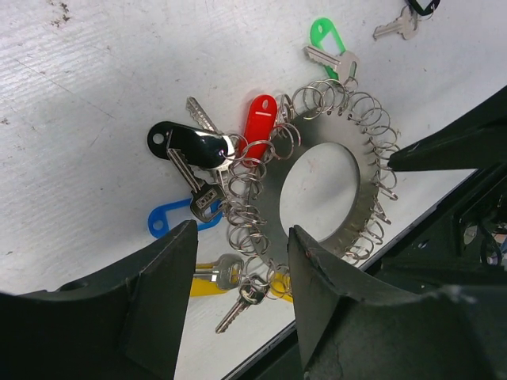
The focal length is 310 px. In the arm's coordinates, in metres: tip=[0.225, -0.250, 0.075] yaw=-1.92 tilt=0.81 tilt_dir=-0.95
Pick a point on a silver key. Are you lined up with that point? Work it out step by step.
Silver key: at (405, 25)
Spot straight below the gripper: (199, 201)
Offset right in the image: about 0.181 m
Offset up in the image: about 0.126 m
Image right, in the arm's axes = (cos(yaw), sin(yaw)) = (cos(-1.92), sin(-1.92)) = (-0.342, -0.940)
Image up, in the arm's axes = (-sin(yaw), cos(yaw)) = (0.940, -0.342)
Move = offset right * image right + offset up * image up = 0.181 * (-0.342, -0.940) + 0.126 * (0.940, -0.342) = (0.057, -0.213) m
Goal = tip + move = (0.225, -0.250) + (0.057, -0.213) = (0.282, -0.463) m
Length of the move = sqrt(0.057^2 + (-0.213)^2) = 0.220 m
Lined up (within 0.02 m)? 0.220 >= 0.02, so no
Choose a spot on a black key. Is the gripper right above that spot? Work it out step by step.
Black key: at (203, 148)
Spot straight below the gripper: (199, 201)
Offset right in the image: about 0.003 m
Offset up in the image: about 0.034 m
Image right, in the arm's axes = (cos(yaw), sin(yaw)) = (cos(-1.92), sin(-1.92)) = (-0.342, -0.940)
Image up, in the arm's axes = (-sin(yaw), cos(yaw)) = (0.940, -0.342)
Move = offset right * image right + offset up * image up = 0.003 * (-0.342, -0.940) + 0.034 * (0.940, -0.342) = (0.031, -0.014) m
Goal = tip + move = (0.225, -0.250) + (0.031, -0.014) = (0.256, -0.264) m
Length of the move = sqrt(0.031^2 + (-0.014)^2) = 0.034 m
Lined up (within 0.02 m)? 0.034 >= 0.02, so no
